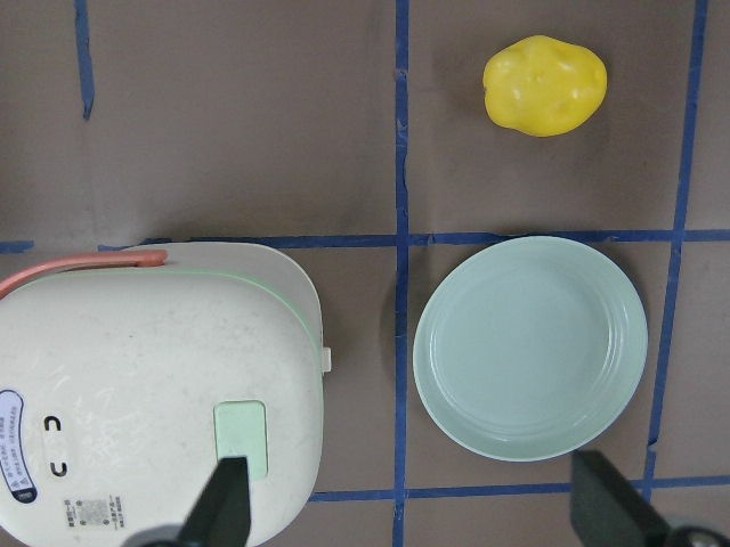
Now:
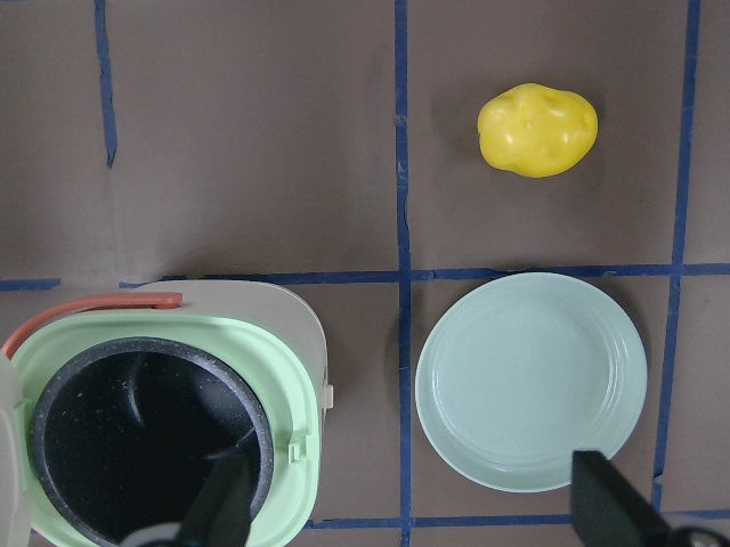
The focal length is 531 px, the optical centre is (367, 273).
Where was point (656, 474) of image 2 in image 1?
[651, 442]
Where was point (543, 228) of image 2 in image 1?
[546, 191]
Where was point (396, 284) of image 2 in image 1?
[393, 248]
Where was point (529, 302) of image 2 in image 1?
[531, 268]
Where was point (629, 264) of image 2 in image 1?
[631, 230]
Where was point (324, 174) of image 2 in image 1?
[319, 131]
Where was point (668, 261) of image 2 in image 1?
[671, 227]
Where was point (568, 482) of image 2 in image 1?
[565, 451]
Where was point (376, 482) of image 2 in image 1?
[371, 453]
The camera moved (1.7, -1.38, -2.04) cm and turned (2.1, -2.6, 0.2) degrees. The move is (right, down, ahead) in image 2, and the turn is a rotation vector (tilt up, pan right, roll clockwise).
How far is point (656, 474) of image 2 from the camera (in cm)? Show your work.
In image 1: (651, 442)
Lens distortion: small
With the camera's turn undone = (651, 442) rotated by (-2.1, 2.6, -0.2) degrees = (687, 467)
Shift in x = 687 − 656 = 31 px
Pixels from centre = 687 − 367 = 320 px
Depth = (focal length × move right − pixels from centre × move ahead) / shift = (531 × 1.7 − 320 × (-2.04)) / 31 = (902.7 − (-652.8)) / 31 = 1555.5 / 31 = 50.2 cm
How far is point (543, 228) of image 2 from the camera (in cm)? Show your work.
In image 1: (546, 191)
Lens distortion: small
With the camera's turn undone = (546, 191) rotated by (-2.1, 2.6, -0.2) degrees = (572, 209)
Shift in x = 572 − 543 = 29 px
Pixels from centre = 572 − 367 = 205 px
Depth = (focal length × move right − pixels from centre × move ahead) / shift = (531 × 1.7 − 205 × (-2.04)) / 29 = (902.7 − (-418.2)) / 29 = 1320.9 / 29 = 45.5 cm
